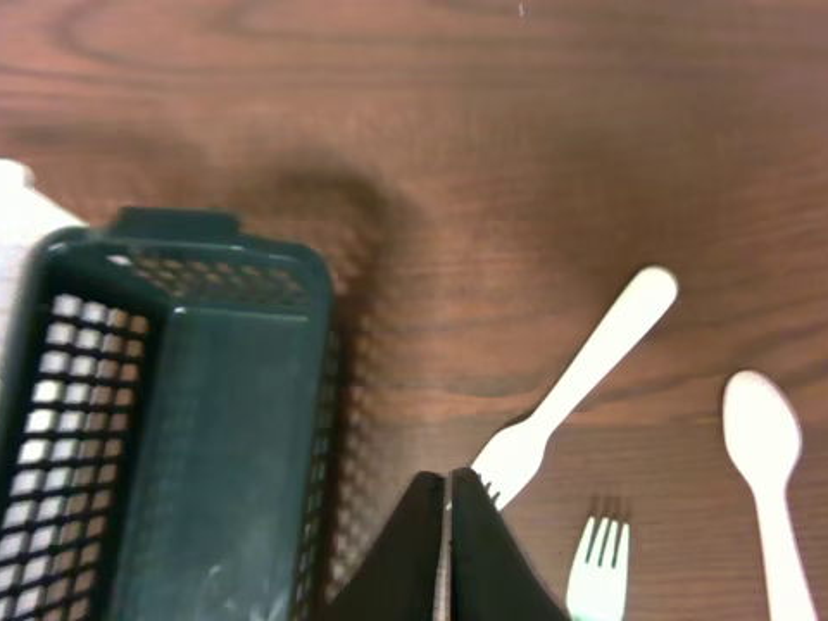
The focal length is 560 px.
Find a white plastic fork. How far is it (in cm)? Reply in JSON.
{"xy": [599, 568], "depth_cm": 26.3}
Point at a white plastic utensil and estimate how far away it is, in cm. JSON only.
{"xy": [508, 463], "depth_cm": 27.6}
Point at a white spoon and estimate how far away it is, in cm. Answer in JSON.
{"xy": [761, 421], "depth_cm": 26.8}
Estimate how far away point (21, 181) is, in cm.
23.3
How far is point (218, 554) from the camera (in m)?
0.28
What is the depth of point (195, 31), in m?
0.35
